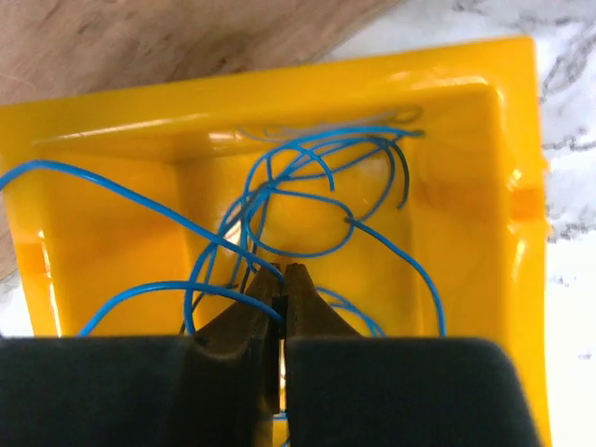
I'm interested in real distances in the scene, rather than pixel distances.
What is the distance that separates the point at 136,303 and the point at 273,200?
6.7 cm

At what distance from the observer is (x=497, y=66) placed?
75 mm

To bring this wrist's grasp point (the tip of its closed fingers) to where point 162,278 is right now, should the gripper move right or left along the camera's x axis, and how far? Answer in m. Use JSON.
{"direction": "left", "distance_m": 0.044}

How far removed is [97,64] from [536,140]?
0.15 metres

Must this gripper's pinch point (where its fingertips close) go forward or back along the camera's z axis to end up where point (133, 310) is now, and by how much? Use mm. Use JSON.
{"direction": "back", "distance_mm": 38}

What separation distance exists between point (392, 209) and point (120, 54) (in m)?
0.12

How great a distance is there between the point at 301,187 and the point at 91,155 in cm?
7.9

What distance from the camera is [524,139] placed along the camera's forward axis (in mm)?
76

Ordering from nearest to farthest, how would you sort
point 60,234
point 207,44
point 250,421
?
point 250,421 → point 60,234 → point 207,44

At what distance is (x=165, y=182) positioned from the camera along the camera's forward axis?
0.15m

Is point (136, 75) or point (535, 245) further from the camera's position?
point (136, 75)

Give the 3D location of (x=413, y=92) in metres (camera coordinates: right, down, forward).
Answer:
(0.024, -0.028, 0.077)

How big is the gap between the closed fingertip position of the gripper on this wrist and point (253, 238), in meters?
0.02

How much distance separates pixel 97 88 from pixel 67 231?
0.08m

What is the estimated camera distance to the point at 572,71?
14.8 cm

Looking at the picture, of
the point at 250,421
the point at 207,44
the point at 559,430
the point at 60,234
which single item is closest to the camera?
the point at 250,421

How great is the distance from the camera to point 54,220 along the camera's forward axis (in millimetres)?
83

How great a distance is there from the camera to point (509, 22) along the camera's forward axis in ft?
0.48

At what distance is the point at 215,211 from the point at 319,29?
0.08 metres

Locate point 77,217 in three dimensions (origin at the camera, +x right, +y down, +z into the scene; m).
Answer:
(-0.055, -0.002, 0.090)

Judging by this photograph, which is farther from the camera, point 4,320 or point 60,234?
point 4,320

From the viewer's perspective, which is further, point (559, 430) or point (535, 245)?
point (559, 430)

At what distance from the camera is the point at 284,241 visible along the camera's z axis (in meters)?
0.16

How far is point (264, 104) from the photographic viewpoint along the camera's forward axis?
0.255ft

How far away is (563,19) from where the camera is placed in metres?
0.14

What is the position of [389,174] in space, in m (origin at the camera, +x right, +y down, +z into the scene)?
(0.037, -0.021, 0.151)

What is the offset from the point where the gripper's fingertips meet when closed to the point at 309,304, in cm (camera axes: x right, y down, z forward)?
(0.9, 0.2, -5.1)
